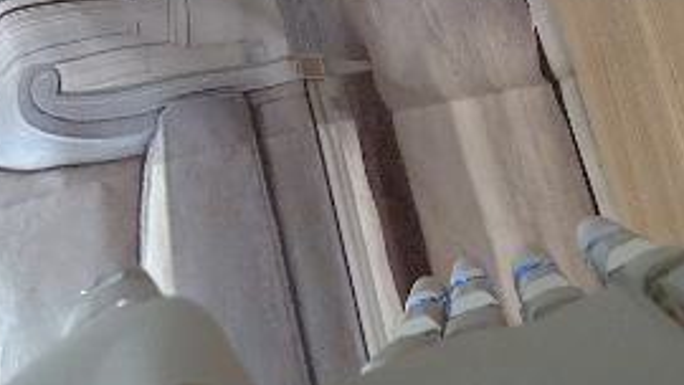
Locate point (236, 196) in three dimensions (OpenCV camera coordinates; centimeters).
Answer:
(-8.6, 0.3, 47.3)

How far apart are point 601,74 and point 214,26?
34.6 centimetres

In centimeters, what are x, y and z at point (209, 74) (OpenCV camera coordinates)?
(-11.7, -9.6, 51.0)

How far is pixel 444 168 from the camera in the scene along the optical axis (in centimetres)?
49.1

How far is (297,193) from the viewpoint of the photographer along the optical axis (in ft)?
1.554

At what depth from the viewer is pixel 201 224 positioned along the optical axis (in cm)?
46.8

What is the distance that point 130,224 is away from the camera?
18.61 inches

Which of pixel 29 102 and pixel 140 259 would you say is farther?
pixel 29 102

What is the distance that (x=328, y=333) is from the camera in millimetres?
451

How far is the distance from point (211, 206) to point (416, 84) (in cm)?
21.3

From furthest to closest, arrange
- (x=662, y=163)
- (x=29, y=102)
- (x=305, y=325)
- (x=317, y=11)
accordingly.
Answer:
1. (x=317, y=11)
2. (x=29, y=102)
3. (x=305, y=325)
4. (x=662, y=163)

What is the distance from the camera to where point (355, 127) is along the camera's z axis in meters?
0.491

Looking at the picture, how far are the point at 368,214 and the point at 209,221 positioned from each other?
13.2 centimetres

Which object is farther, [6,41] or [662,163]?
[6,41]

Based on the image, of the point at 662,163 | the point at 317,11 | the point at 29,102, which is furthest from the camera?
the point at 317,11

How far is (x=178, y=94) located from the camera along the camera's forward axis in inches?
19.62

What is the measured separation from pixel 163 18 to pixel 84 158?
140mm

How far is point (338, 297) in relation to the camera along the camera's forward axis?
45.7 cm

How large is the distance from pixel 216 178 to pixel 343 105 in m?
0.126

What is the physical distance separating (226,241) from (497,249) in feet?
0.748

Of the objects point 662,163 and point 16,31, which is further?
point 16,31

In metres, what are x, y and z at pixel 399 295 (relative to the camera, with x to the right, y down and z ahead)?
(0.048, 0.078, 0.458)

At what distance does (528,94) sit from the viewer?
52.0 cm
